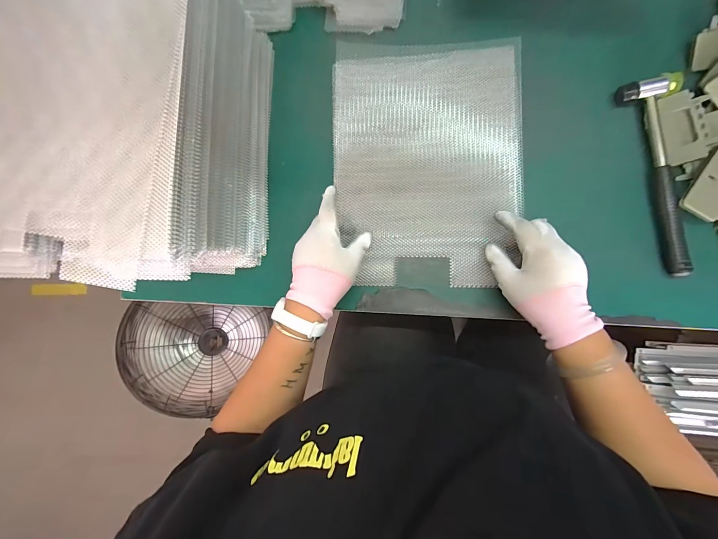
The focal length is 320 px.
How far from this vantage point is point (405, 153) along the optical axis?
45.5 centimetres

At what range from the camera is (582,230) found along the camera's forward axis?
19.08 inches

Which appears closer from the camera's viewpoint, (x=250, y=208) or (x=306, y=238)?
(x=306, y=238)

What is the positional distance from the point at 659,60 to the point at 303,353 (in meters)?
0.57

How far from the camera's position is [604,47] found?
42.6 centimetres

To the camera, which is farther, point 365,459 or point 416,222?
point 416,222

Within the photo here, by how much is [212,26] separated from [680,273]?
0.62 m

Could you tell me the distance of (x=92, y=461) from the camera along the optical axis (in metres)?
1.60

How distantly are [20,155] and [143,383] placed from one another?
0.74 metres

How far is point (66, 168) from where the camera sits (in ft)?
1.07

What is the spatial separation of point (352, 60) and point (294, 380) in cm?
43.3

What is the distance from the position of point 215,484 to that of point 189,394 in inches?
31.36

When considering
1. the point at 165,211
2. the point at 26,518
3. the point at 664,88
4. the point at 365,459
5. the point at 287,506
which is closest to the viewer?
the point at 287,506

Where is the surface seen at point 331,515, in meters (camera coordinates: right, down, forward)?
(-0.018, 0.159, 0.207)

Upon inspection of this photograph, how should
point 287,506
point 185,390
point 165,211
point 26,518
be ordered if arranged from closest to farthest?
point 287,506 → point 165,211 → point 185,390 → point 26,518

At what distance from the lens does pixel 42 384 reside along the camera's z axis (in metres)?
1.45

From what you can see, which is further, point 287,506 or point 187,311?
point 187,311

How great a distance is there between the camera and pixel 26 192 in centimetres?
33.6

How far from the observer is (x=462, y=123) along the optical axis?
0.44m

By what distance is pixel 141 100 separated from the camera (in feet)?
1.04

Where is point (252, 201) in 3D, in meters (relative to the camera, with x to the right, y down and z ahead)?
(-0.149, -0.095, 0.447)

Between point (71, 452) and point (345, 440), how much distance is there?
80.30 inches

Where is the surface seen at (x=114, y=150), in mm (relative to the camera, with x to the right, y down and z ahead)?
(-242, -118, 316)
